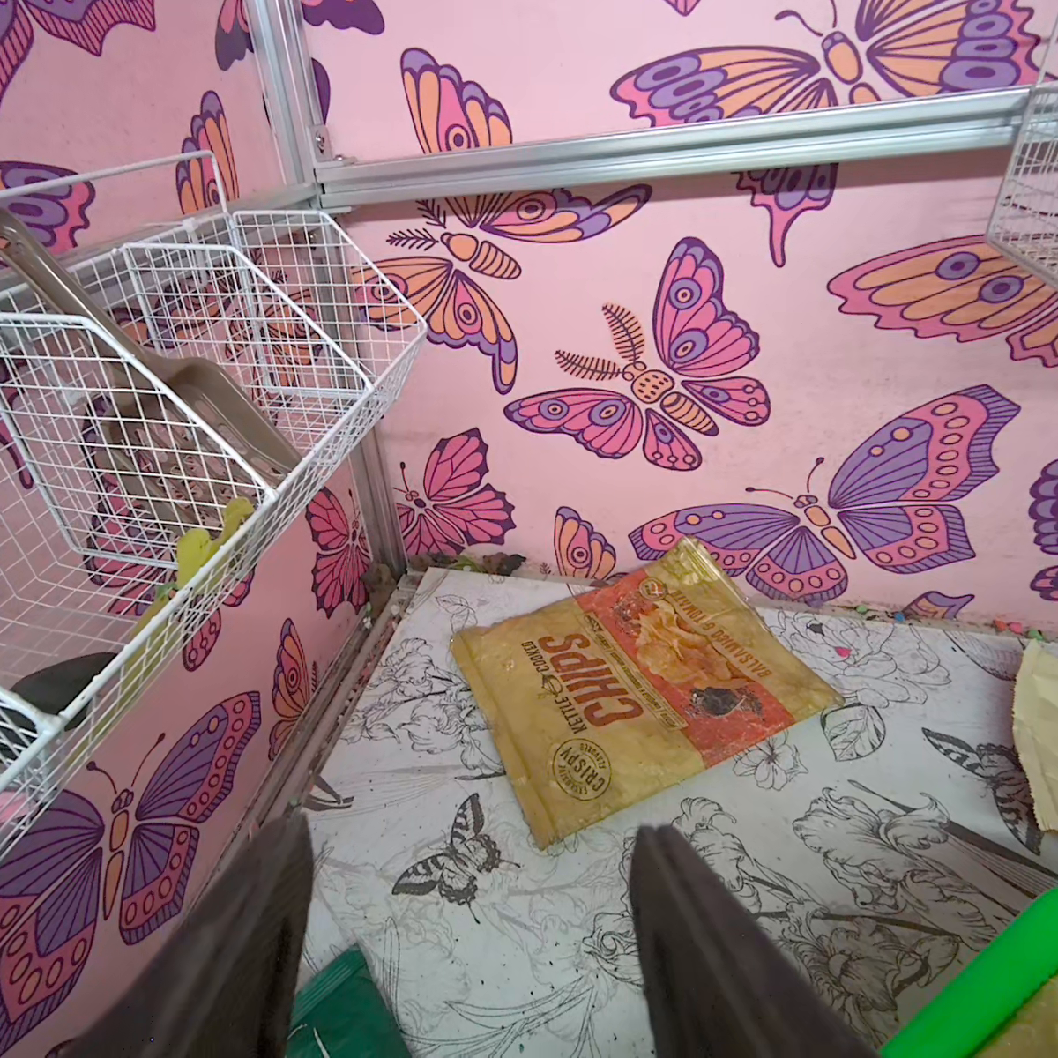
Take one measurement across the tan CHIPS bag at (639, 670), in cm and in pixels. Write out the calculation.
Physical size ≈ 20.1 cm
Edges: (599, 589), (690, 775)
Size in the image = √((690 − 599)² + (775 − 589)²) = 207 px
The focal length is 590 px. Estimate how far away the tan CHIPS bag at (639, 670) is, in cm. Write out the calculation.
Depth = focal length × physical size ÷ size in the image = 590 × 20.1 ÷ 207 = 57.3 cm
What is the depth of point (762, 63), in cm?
41.0
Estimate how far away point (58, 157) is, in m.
0.332
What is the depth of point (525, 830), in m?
0.457
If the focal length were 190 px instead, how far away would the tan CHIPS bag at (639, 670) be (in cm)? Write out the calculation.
Depth = focal length × physical size ÷ size in the image = 190 × 20.1 ÷ 207 = 18.4 cm
